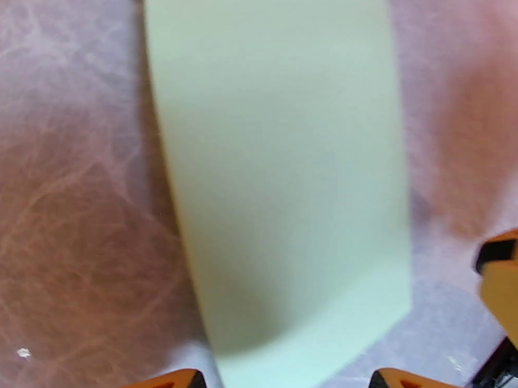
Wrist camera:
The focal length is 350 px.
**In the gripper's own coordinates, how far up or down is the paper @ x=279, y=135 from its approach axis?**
It's 5.4 cm up in the gripper's frame.

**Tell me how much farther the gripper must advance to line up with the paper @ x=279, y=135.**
Something like 4.2 cm.

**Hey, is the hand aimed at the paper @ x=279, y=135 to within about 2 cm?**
no

